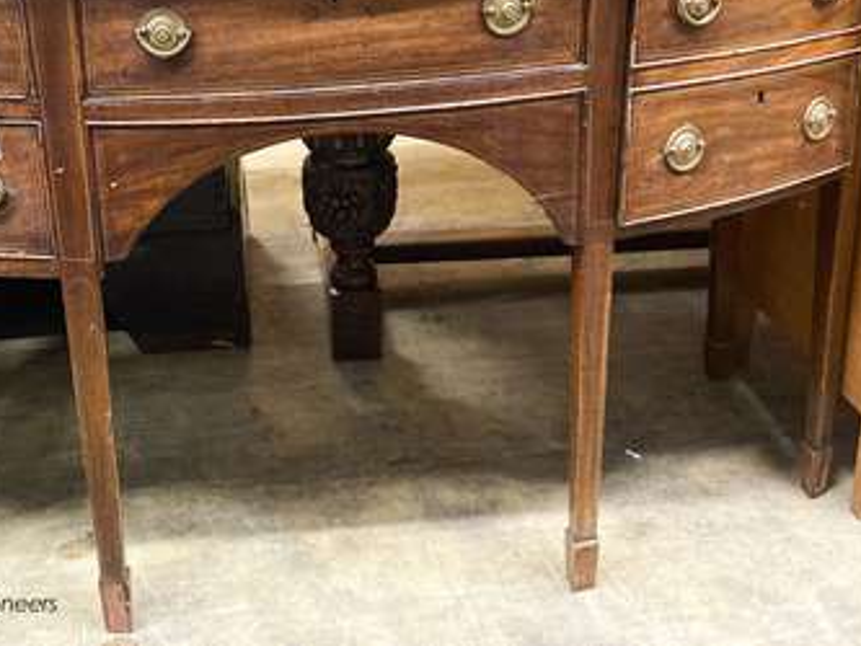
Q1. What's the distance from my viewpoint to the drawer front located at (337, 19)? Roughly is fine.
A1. The camera is separated from the drawer front located at (337, 19) by 234 centimetres.

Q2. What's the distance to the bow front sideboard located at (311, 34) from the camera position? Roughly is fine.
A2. The bow front sideboard located at (311, 34) has a depth from the camera of 234 centimetres.

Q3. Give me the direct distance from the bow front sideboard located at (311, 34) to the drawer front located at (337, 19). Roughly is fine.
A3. The distance from the bow front sideboard located at (311, 34) to the drawer front located at (337, 19) is 4 centimetres.

